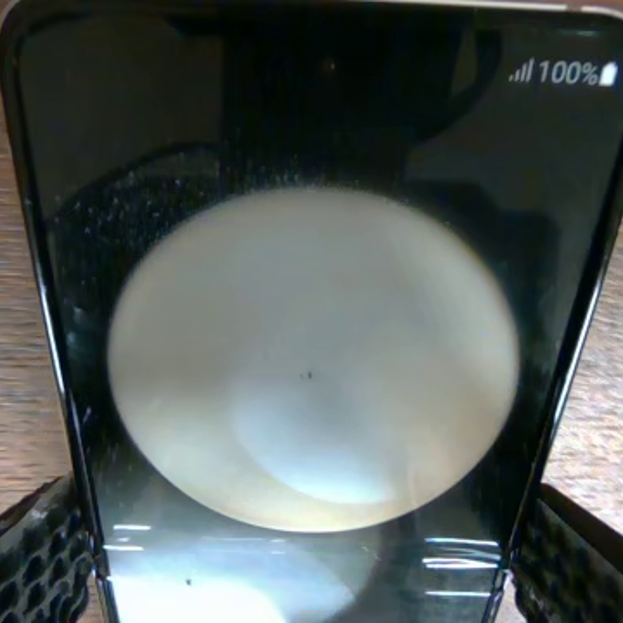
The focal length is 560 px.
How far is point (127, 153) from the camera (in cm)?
6.5
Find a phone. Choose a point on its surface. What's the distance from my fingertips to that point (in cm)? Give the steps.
Where the fingertips would meet: pixel (308, 511), depth ≈ 9.5 cm
Phone: pixel (276, 141), depth ≈ 6.5 cm
Forward = object depth − fingertip depth = 6.5 − 9.5 = -3.0 cm
Right of the fingertips ≈ -0.3 cm
Down from the fingertips ≈ -5.3 cm
Straight-line distance = √(forward² + right² + down²) = √((-3.0)² + (-0.3)² + (-5.3)²) = 6.1 cm
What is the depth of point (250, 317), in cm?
7.1
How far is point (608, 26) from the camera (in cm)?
5.9
